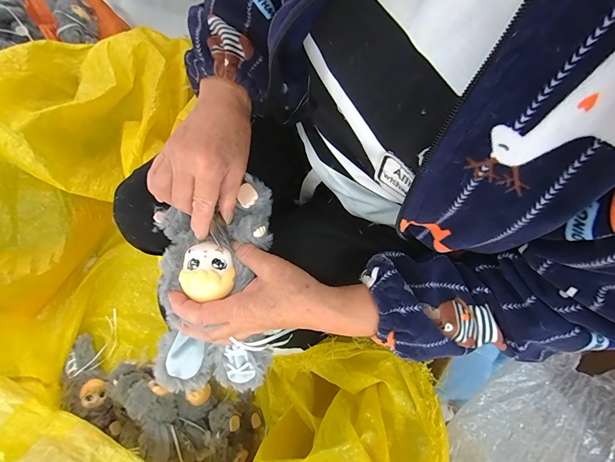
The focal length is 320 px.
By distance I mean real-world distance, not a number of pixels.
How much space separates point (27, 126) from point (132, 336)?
450mm

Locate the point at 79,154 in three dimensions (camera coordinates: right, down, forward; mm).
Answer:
(-465, -156, 646)

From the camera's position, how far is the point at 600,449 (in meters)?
0.276

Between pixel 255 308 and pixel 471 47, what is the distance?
0.788ft

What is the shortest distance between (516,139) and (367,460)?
37.4 centimetres

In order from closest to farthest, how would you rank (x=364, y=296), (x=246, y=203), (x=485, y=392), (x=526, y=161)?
1. (x=526, y=161)
2. (x=364, y=296)
3. (x=246, y=203)
4. (x=485, y=392)

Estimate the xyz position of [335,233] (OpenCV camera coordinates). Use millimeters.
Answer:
(32, 3, 357)

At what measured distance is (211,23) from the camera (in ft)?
0.920

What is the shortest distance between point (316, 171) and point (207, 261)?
14.9 centimetres

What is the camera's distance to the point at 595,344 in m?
0.232

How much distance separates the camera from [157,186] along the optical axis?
28.3 cm

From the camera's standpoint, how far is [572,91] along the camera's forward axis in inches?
5.43

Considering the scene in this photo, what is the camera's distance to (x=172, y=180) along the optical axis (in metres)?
0.278

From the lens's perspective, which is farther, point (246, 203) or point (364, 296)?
point (246, 203)

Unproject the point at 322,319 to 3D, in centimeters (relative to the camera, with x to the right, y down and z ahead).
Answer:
(1.3, 7.4, 26.9)

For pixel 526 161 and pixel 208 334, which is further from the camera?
pixel 208 334

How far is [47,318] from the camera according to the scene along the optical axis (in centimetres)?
70.0

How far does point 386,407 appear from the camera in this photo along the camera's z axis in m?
0.408

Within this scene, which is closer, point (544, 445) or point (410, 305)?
point (410, 305)

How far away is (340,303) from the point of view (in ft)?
0.886

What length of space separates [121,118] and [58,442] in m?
0.627

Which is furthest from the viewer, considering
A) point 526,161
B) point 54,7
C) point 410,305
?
point 54,7

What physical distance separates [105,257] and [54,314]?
6.38 inches
